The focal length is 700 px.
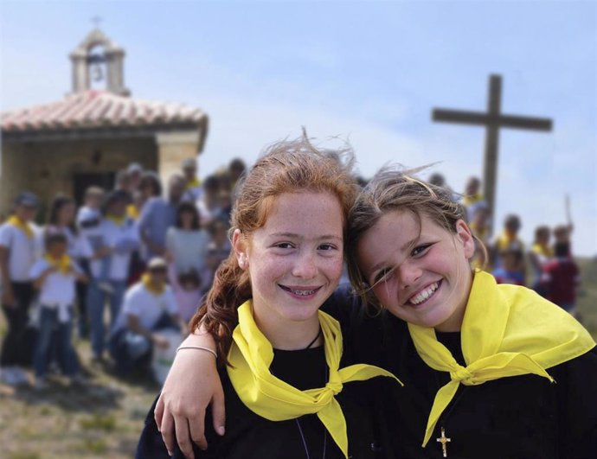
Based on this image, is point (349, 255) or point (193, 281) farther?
point (193, 281)

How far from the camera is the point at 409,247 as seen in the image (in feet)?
6.13

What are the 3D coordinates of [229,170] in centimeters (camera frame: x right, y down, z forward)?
(-65, -55, 659)

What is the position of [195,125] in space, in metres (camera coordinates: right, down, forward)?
(-1.49, -1.51, 10.20)

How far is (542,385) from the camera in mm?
1838

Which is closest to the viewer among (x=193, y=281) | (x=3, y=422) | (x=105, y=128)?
(x=3, y=422)

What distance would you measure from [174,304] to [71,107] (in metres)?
8.35

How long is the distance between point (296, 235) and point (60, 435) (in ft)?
12.7

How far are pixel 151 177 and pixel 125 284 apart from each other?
105 cm

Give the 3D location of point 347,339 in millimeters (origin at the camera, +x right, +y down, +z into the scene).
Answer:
(141, 317, 2018)

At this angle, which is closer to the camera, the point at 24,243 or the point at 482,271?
the point at 482,271

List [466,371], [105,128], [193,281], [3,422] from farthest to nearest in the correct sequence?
[105,128] → [193,281] → [3,422] → [466,371]

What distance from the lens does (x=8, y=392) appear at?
18.6ft

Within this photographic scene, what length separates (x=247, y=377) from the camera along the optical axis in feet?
5.90

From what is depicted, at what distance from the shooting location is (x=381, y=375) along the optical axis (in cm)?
194

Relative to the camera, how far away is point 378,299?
1964mm

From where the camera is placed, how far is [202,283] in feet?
20.8

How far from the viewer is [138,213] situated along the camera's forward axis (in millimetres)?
6883

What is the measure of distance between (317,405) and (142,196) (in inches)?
211

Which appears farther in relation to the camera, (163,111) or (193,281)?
(163,111)

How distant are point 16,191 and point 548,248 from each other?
9.30 meters

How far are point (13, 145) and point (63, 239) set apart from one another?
7.31 metres

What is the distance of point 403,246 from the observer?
73.6 inches
